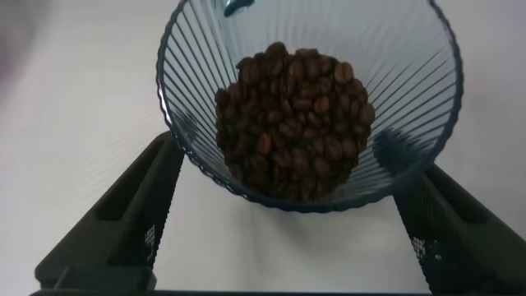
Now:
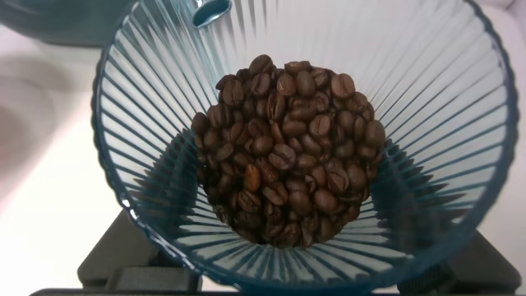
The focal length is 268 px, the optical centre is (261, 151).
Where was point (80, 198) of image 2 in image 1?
[74, 112]
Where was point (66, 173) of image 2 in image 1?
[55, 86]
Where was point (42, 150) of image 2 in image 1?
[25, 63]
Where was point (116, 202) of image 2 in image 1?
[112, 114]
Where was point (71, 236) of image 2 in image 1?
[70, 150]
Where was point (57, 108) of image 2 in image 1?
[33, 15]
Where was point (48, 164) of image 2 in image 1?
[35, 79]
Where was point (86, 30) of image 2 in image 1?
out of view
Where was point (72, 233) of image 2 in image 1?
[71, 148]
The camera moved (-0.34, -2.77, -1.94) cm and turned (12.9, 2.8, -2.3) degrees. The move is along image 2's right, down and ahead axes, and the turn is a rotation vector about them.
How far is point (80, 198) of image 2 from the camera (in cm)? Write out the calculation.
Match in image 1: (74, 112)
Lens distortion: small
With the camera's turn undone = (74, 112) rotated by (-12.9, -2.8, 2.3) degrees = (57, 164)
Parallax in y = 164 − 198 = -34 px
Pixels from centre = 164 − 151 = 13 px
Depth = (focal length × move down − pixels from centre × move ahead) ÷ parallax = (268 × (-2.77) − 13 × (-1.94)) ÷ (-34) = (-742.36 − (-25.22)) ÷ (-34) = -717.14 ÷ (-34) = 21.1 cm
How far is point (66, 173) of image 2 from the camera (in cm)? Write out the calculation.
Match in image 1: (55, 86)
Lens distortion: small
With the camera's turn undone = (55, 86) rotated by (-12.9, -2.8, 2.3) degrees = (42, 138)
Parallax in y = 138 − 173 = -35 px
Pixels from centre = 138 − 151 = -13 px
Depth = (focal length × move down − pixels from centre × move ahead) ÷ parallax = (268 × (-2.77) − (-13) × (-1.94)) ÷ (-35) = (-742.36 − 25.22) ÷ (-35) = -767.58 ÷ (-35) = 21.9 cm
